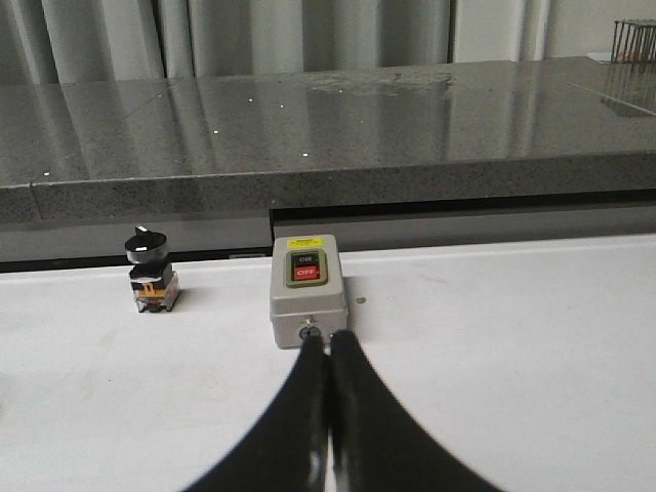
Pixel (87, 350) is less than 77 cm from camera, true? yes
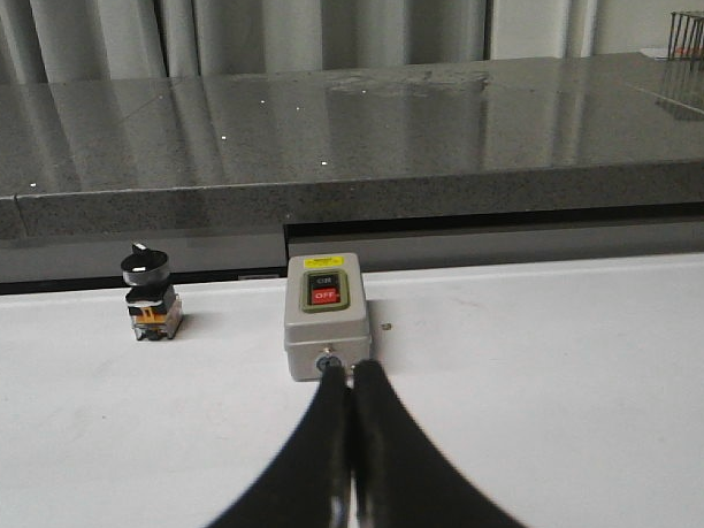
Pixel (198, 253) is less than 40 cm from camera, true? no
